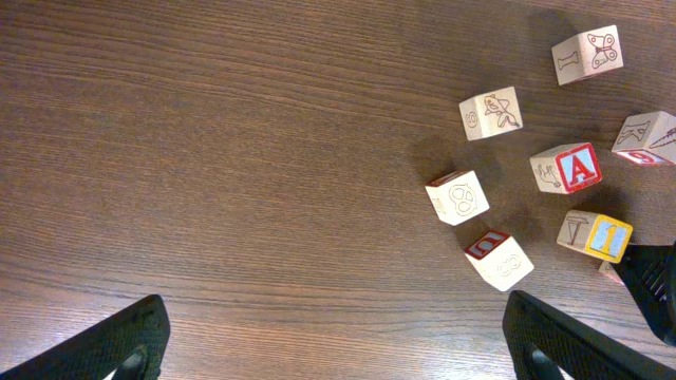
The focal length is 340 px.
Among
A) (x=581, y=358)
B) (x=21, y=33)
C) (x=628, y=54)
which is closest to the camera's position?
(x=581, y=358)

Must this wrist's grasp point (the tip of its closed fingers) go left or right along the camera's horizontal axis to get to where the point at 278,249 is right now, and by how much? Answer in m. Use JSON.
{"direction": "left", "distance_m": 0.047}

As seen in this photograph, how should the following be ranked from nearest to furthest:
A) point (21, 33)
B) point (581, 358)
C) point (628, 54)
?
point (581, 358), point (21, 33), point (628, 54)

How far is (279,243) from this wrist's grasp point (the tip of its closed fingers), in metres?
0.180

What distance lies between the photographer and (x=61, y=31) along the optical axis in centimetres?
25.4

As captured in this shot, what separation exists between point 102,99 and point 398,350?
30.4cm

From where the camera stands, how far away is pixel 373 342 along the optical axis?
277 mm

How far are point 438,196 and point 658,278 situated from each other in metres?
0.155

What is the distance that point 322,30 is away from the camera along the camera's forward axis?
0.263 metres

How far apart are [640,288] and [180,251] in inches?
13.24

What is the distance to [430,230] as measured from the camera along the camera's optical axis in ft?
0.903

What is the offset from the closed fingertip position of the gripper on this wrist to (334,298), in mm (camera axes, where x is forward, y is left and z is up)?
(179, 3, -52)

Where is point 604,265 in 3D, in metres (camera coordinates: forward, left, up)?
(0.281, -0.221, -0.061)

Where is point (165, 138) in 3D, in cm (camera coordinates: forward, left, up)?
(26.2, 13.3, 4.1)

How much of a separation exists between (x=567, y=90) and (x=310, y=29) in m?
0.212

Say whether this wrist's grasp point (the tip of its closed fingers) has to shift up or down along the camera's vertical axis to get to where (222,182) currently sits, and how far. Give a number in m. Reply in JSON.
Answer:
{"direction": "up", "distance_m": 0.041}

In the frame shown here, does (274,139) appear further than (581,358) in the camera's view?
Yes

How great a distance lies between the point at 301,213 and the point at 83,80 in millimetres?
193

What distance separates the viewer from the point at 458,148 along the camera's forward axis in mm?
273

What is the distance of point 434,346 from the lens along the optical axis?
0.919 feet

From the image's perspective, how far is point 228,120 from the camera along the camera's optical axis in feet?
0.864

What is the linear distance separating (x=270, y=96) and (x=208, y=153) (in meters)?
0.065

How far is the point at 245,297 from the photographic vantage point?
27.0cm

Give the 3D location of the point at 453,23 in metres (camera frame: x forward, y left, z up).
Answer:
(0.268, -0.090, 0.132)

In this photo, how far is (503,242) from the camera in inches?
9.75

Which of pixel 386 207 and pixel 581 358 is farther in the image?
pixel 386 207
